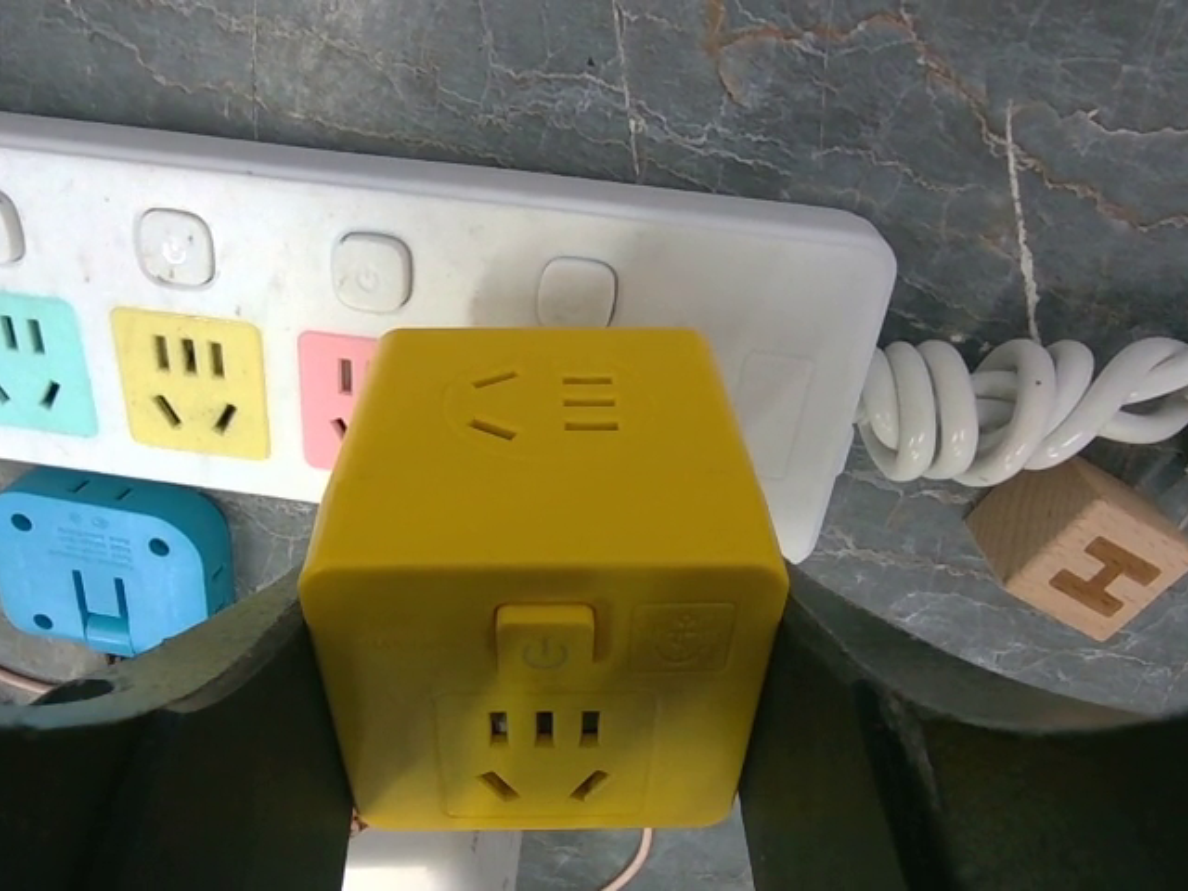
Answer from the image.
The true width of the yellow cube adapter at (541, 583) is 57 mm.
